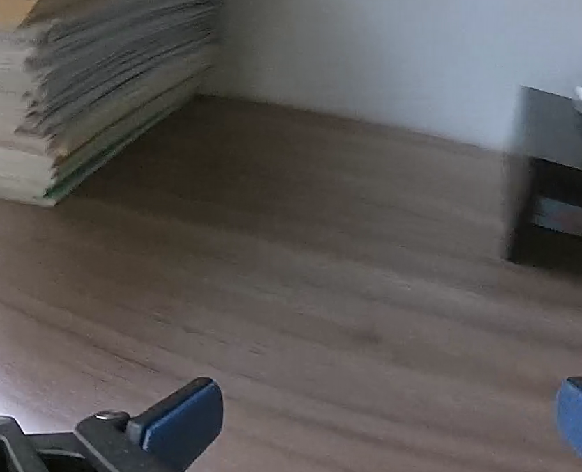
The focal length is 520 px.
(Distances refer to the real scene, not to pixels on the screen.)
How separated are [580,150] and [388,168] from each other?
170mm

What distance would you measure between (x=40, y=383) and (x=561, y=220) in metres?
0.361

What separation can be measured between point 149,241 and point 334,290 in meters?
0.127

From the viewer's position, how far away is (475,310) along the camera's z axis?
28.7 centimetres

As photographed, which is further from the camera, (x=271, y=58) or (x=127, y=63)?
(x=271, y=58)

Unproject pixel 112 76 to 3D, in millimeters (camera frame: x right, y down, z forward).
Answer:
(-148, -128, 393)

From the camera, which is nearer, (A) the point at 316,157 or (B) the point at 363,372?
(B) the point at 363,372

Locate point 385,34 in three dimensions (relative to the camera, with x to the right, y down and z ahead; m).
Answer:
(0.090, -0.206, 0.497)

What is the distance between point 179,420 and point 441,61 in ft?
1.531

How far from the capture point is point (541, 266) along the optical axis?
323mm

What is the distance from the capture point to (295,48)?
1.783ft

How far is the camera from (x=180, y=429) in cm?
11.3

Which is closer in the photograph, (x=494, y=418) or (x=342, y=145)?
(x=494, y=418)

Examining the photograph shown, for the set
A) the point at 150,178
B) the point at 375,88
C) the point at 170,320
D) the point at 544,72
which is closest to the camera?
the point at 170,320

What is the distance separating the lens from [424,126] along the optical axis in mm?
525

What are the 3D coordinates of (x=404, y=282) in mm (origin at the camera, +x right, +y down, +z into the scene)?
(68, 28, 306)

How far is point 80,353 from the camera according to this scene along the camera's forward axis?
25.0cm

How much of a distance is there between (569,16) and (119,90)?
411 millimetres

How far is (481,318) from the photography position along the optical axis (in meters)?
0.281

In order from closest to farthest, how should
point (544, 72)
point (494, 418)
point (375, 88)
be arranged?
point (494, 418) → point (544, 72) → point (375, 88)

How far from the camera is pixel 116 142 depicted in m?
0.437

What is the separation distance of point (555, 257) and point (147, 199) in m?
0.298

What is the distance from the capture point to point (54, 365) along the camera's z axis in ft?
0.793
